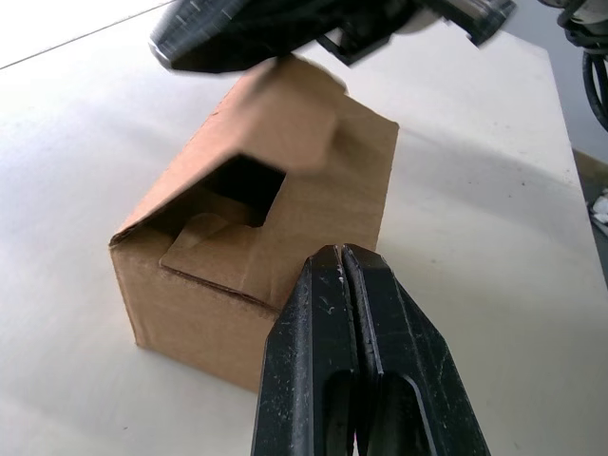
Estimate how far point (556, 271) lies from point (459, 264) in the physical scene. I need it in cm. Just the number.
6.8
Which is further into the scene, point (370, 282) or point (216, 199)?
point (216, 199)
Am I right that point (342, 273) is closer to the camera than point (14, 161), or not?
yes
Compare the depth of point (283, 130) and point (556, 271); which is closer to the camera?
point (283, 130)
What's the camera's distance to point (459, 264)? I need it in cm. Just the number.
19.5
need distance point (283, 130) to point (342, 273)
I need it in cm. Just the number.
4.9
